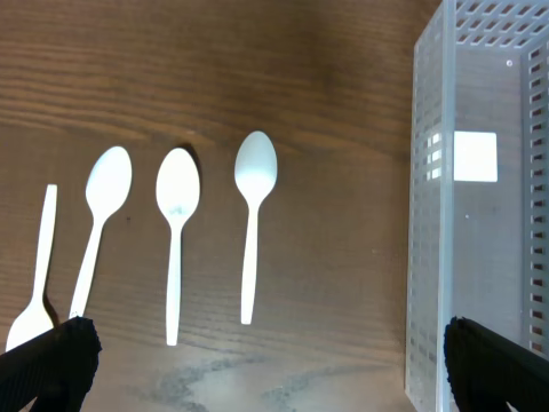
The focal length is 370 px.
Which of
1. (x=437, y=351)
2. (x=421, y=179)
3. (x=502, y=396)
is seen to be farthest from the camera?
(x=421, y=179)

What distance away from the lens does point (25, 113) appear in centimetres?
32.8

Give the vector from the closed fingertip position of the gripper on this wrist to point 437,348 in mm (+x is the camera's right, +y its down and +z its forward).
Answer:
(109, 59, 147)

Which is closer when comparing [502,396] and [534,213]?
[502,396]

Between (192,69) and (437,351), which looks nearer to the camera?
(437,351)

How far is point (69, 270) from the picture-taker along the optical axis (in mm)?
318

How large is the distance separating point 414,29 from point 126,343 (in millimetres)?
386

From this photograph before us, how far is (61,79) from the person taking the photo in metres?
0.332

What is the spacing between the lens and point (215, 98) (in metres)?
0.336

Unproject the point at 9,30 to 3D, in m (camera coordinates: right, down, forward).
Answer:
(-0.244, -0.162, 0.334)

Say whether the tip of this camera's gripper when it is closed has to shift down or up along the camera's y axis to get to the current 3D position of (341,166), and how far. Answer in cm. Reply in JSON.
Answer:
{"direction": "up", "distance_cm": 6.9}

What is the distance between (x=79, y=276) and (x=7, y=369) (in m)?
0.283

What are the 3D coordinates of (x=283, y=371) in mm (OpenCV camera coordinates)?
(7, 142, 318)

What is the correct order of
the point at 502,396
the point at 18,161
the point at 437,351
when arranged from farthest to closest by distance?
the point at 18,161 → the point at 437,351 → the point at 502,396

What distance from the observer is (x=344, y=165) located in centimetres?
33.6

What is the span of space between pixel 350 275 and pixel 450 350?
23.7 centimetres

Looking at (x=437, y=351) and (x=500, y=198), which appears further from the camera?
(x=500, y=198)

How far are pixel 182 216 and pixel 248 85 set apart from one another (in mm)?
133

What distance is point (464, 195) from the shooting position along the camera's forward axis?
13.22 inches

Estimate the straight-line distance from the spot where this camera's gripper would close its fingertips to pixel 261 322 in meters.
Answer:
0.236

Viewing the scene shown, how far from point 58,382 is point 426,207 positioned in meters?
0.264

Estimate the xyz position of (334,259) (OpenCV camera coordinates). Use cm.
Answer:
(5.3, 4.7, 32.8)

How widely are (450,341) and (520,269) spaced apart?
0.296 m

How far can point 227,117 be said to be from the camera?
1.099 feet

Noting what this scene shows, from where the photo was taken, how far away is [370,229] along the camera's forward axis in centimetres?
33.2

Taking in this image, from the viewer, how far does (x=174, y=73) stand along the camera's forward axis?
0.337m

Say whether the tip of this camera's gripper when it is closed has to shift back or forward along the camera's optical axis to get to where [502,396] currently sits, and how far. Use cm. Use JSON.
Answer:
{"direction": "back", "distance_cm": 2.0}
